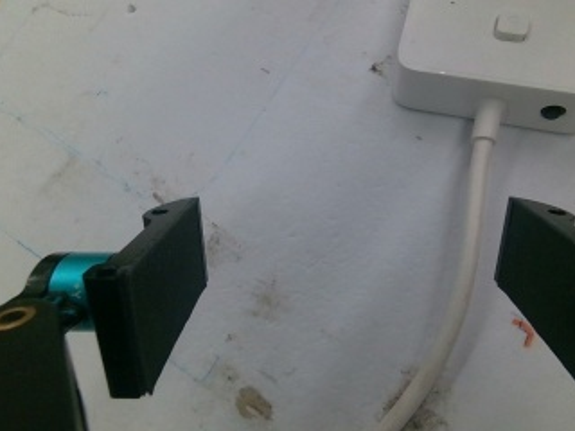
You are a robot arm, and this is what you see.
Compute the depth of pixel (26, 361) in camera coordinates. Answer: 58 mm
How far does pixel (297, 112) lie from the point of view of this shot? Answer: 197 mm
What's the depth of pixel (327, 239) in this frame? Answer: 175 mm
